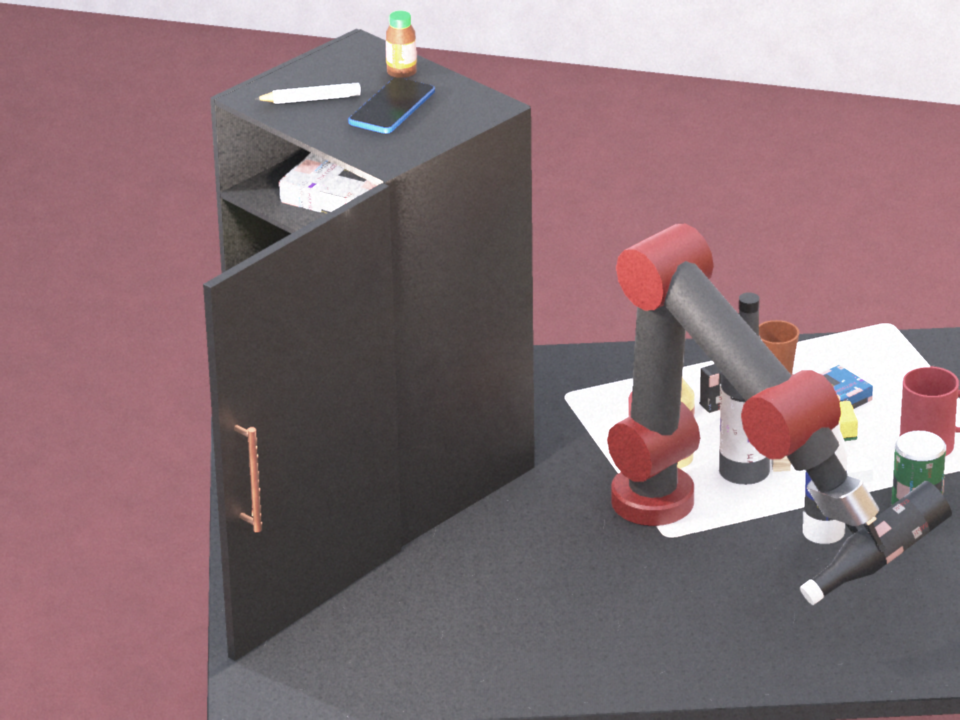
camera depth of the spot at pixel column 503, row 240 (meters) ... 5.14
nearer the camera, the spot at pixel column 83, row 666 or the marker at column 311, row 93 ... marker at column 311, row 93
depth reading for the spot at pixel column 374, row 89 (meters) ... 5.13
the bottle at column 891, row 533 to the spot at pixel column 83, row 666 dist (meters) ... 1.77
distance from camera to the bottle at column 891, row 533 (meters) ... 4.95
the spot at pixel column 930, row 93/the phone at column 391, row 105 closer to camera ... phone at column 391, row 105
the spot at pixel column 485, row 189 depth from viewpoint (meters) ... 5.07
